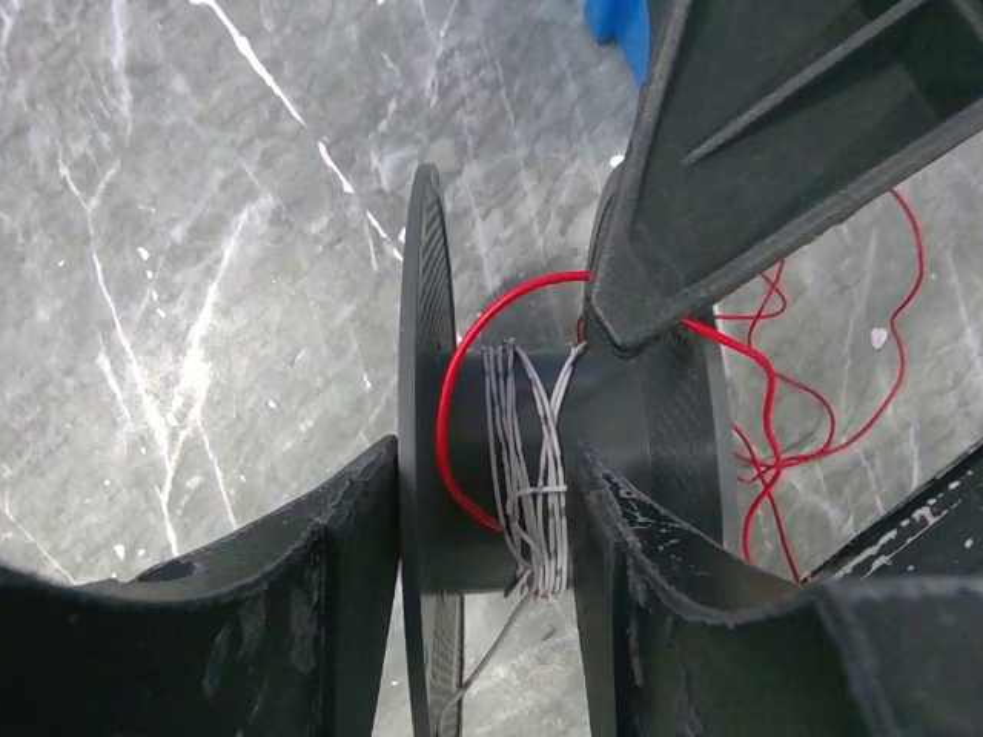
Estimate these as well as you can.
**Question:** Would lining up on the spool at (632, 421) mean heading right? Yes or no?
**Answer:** Yes.

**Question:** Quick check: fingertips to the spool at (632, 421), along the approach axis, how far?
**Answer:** 2.8 centimeters.

